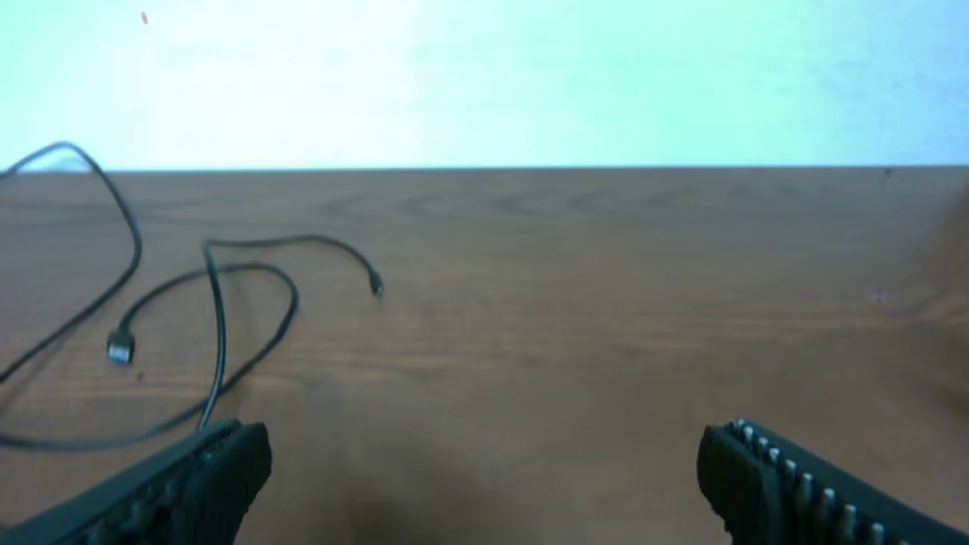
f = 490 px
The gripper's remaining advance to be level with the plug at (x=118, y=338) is 22.8 cm.
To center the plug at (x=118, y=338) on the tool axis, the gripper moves 27.1 cm to the left and 12.8 cm down.
